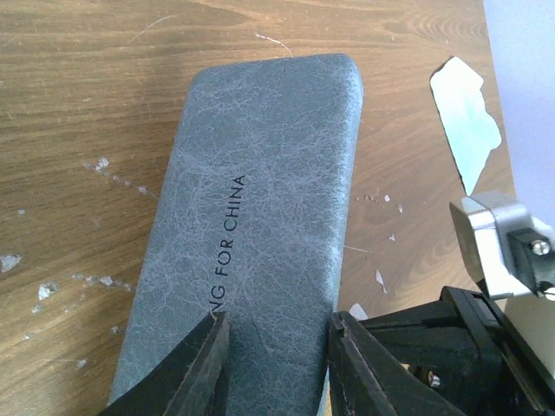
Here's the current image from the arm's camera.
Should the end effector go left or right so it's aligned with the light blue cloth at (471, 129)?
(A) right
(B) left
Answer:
(A)
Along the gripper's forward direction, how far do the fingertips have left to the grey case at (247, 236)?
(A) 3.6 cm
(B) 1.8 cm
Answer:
(B)
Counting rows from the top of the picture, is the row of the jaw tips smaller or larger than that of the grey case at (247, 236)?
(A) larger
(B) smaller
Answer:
(A)
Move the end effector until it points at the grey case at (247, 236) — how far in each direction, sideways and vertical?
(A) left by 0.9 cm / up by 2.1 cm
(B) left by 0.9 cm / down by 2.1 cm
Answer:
(A)
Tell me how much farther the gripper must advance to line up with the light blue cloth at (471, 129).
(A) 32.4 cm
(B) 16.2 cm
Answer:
(A)
